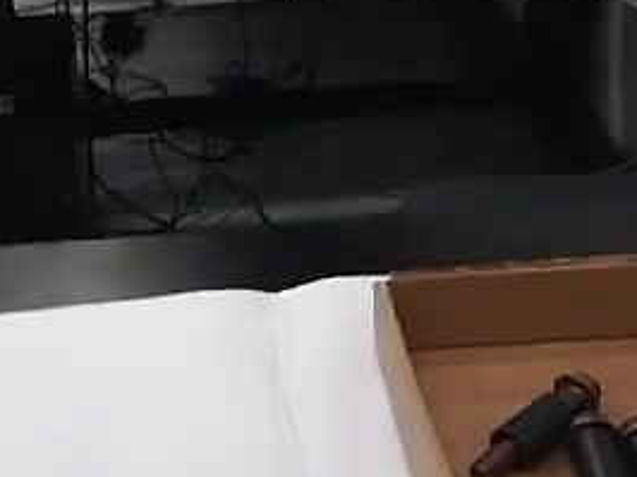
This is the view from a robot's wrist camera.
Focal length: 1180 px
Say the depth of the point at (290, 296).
0.578 meters
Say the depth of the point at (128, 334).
0.548 meters
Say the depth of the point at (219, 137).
2.319 meters
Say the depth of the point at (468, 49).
2.556 meters
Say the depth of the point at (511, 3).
2.639 meters
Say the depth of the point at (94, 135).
2.227 meters
